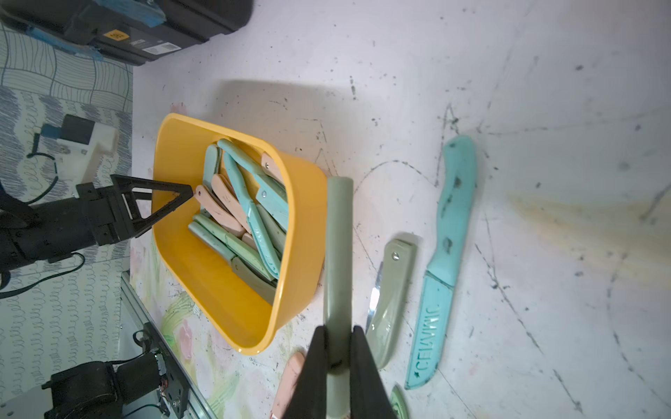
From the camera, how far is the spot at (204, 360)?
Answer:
14.7 inches
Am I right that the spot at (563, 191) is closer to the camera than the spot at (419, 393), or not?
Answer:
yes
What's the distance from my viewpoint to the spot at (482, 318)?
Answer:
5.8 inches
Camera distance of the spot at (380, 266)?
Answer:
7.3 inches
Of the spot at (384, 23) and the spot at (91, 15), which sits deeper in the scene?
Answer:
the spot at (91, 15)
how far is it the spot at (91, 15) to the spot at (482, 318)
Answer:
18.7 inches
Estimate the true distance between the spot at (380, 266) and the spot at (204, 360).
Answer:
14.1 inches
